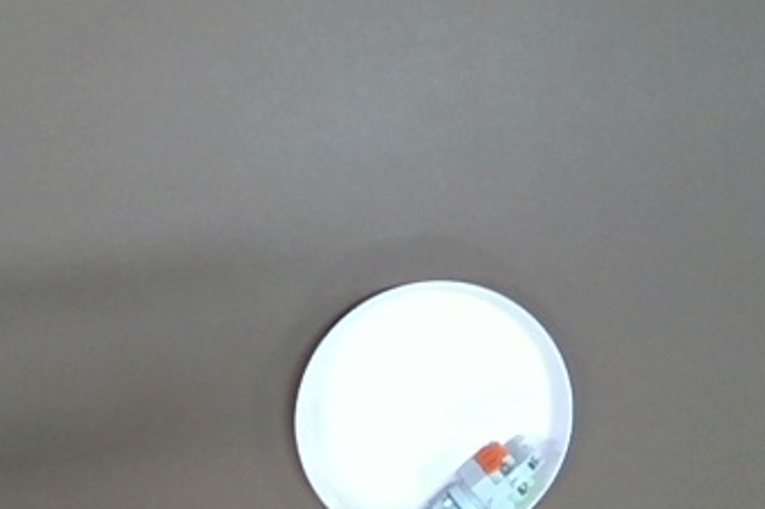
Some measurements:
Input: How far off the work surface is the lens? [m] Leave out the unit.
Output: 0.569
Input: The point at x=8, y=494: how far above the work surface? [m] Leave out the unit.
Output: 0.000
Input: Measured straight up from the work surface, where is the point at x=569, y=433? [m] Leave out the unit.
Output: 0.017
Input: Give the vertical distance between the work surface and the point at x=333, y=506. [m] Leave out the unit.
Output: 0.016
